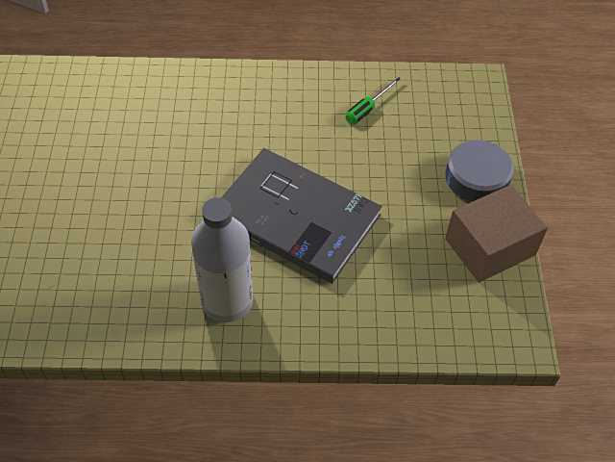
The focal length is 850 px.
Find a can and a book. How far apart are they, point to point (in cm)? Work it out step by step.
Can: pixel (478, 169), depth ~ 108.9 cm
Book: pixel (301, 214), depth ~ 106.4 cm
Gap in the image plane ~ 23.5 cm
Depth gap = 108.9 - 106.4 = 2.5 cm
Total distance = sqrt(gap in the image plane**2 + depth gap**2) = sqrt(23.5**2 + 2.5**2) = 23.6 cm
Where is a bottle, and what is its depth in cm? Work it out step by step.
Location: (222, 263)
Edge pixels: (194, 264), (250, 256)
Apparent size = sqrt((250 - 194)**2 + (264 - 256)**2) = 57 px
True size ~ 6.1 cm
Depth = focal length * true size / apparent size = 850 * 6.1 / 57 = 91.0 cm
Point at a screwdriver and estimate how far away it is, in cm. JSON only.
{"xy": [364, 106], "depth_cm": 116.7}
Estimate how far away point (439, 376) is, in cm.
96.7
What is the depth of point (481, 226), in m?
1.005
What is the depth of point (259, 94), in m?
1.204
